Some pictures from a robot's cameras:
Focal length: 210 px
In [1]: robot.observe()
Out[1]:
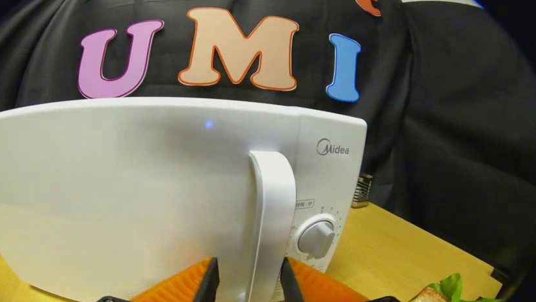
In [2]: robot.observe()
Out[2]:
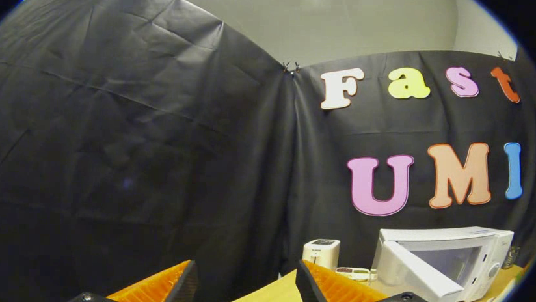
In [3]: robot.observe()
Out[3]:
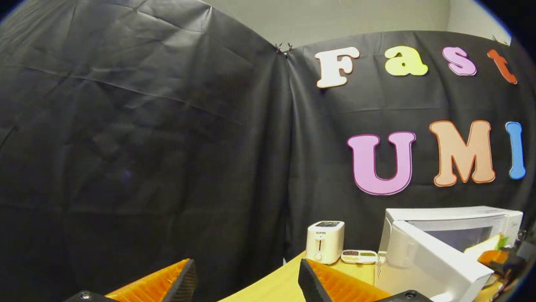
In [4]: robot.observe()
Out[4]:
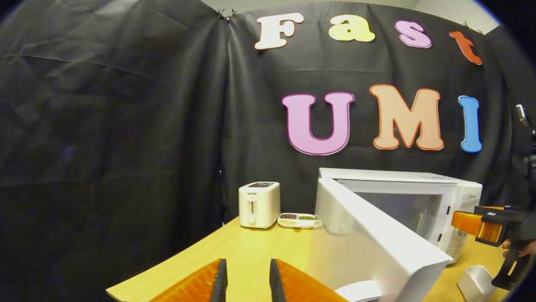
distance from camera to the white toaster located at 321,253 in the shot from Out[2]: 643 mm
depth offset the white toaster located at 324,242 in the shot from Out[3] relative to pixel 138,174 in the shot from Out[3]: 227 mm
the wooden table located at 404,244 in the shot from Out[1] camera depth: 337 mm
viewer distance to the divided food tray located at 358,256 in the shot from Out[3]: 683 mm
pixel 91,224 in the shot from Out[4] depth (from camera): 346 mm
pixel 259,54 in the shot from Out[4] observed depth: 983 mm
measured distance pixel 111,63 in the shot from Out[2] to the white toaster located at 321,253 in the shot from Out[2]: 951 mm
